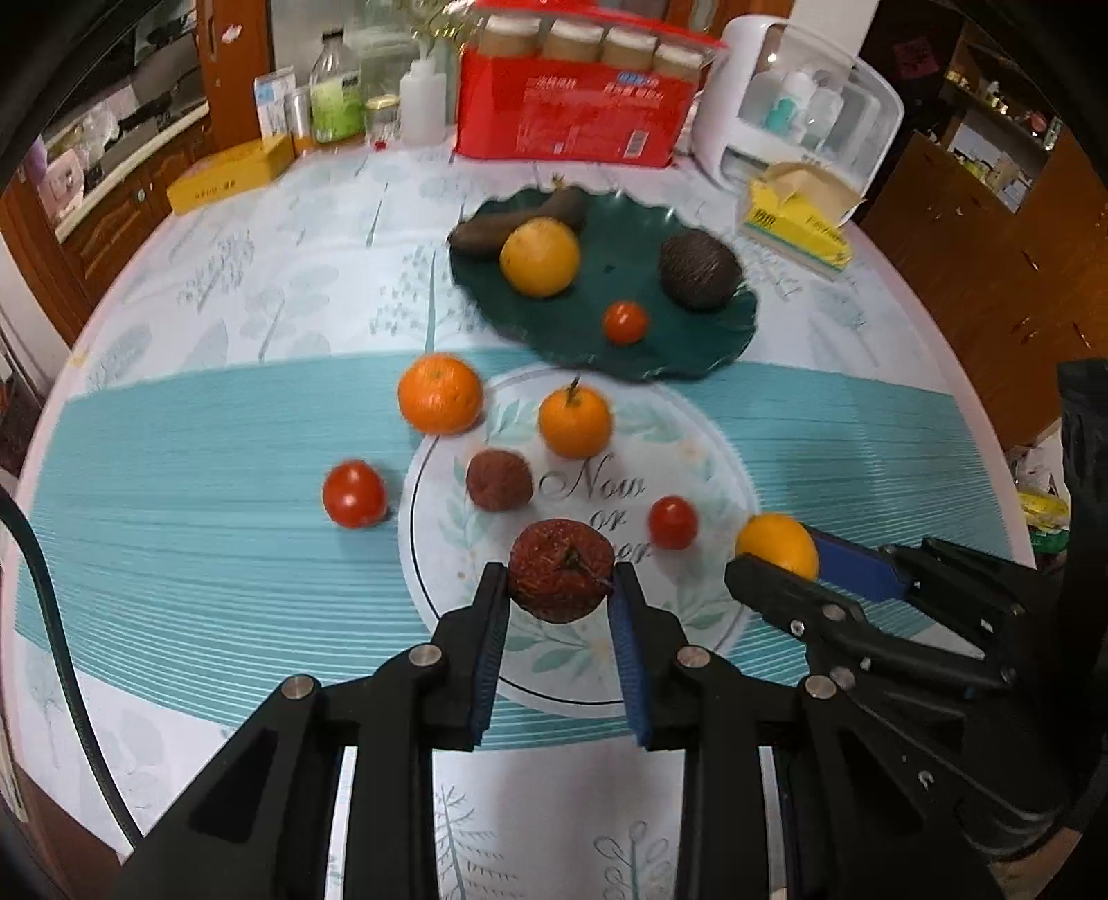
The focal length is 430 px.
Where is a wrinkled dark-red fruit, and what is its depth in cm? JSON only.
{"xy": [561, 570], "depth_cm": 11.0}
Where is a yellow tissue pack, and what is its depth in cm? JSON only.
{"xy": [797, 222], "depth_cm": 34.9}
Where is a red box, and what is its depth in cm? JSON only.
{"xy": [575, 118], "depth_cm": 35.8}
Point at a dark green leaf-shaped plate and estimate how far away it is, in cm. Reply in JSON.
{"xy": [706, 345], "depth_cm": 27.6}
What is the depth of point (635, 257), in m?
0.32
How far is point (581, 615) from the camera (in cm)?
11.6
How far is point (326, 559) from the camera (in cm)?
18.9
